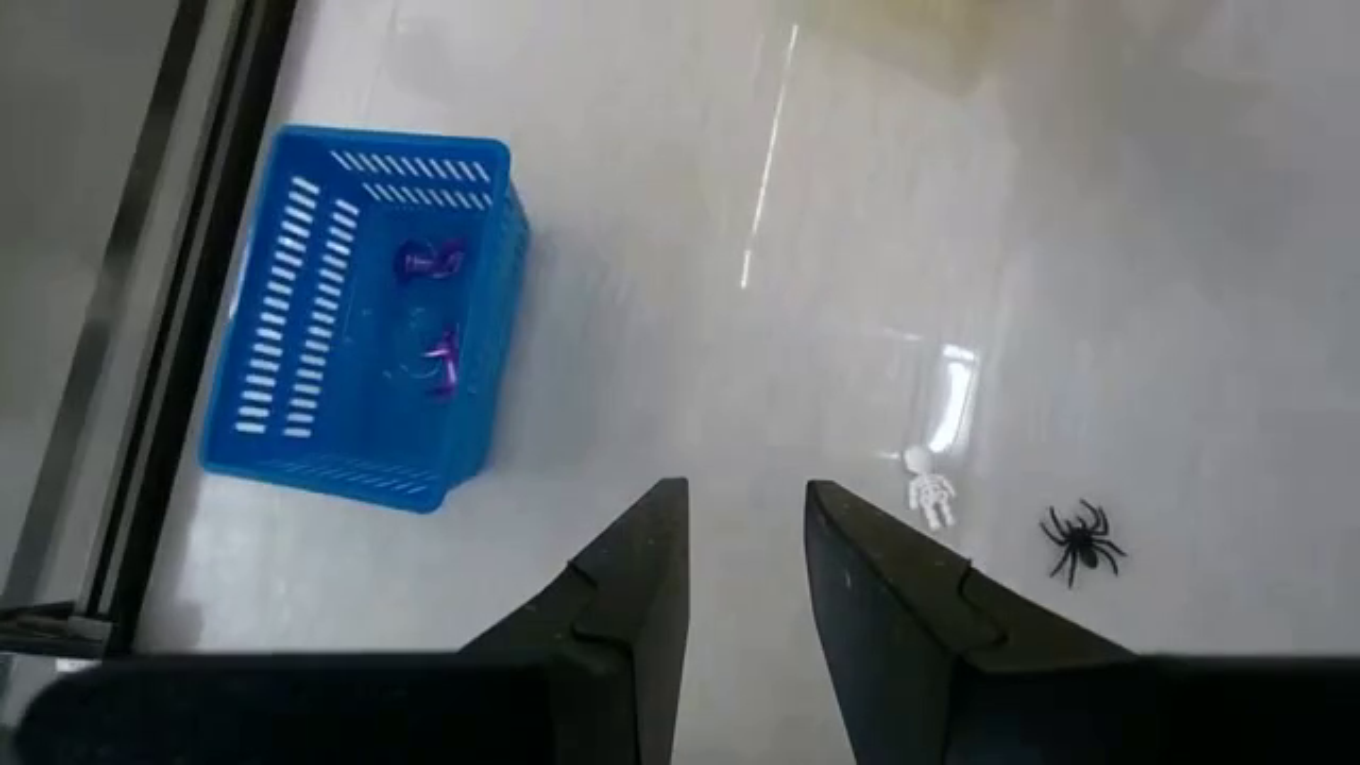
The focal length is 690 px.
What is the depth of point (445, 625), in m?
0.315
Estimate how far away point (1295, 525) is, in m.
0.263
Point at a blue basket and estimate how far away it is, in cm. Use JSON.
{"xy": [362, 315], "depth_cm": 33.8}
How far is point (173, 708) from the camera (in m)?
0.035
